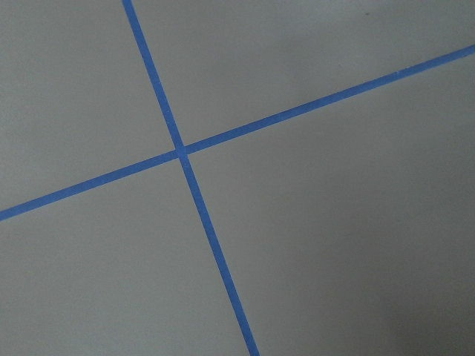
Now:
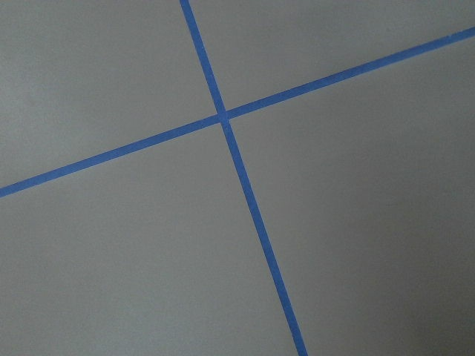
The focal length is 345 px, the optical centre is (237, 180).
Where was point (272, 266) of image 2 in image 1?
[234, 301]
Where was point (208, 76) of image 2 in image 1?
[166, 111]
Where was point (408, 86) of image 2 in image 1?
[360, 120]
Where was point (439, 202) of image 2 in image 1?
[392, 231]
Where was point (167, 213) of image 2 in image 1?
[125, 252]
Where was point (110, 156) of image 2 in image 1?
[64, 195]
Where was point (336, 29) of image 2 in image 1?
[290, 65]
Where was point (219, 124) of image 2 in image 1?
[177, 159]
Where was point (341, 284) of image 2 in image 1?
[302, 316]
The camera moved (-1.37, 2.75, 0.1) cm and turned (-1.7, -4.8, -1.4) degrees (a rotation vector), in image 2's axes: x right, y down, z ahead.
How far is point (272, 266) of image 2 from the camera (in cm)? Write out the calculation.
Match in image 1: (234, 301)
Lens distortion: small
Without the rotation = (234, 301) rotated by (1.7, 4.8, 1.4) degrees = (260, 290)
Disparity in y = 290 − 266 = 24 px
Pixels from centre = 290 − 180 = 110 px
Depth = (focal length × move down − pixels from centre × move ahead) / disparity = (345 × 2.75 − 110 × 0.1) / 24 = (948.75 − 11) / 24 = 937.75 / 24 = 39.1 cm
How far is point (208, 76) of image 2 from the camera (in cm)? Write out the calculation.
Match in image 1: (166, 111)
Lens distortion: small
Without the rotation = (166, 111) rotated by (1.7, 4.8, 1.4) degrees = (197, 100)
Disparity in y = 100 − 76 = 24 px
Pixels from centre = 100 − 180 = -80 px
Depth = (focal length × move down − pixels from centre × move ahead) / disparity = (345 × 2.75 − (-80) × 0.1) / 24 = (948.75 − (-8)) / 24 = 956.75 / 24 = 39.9 cm
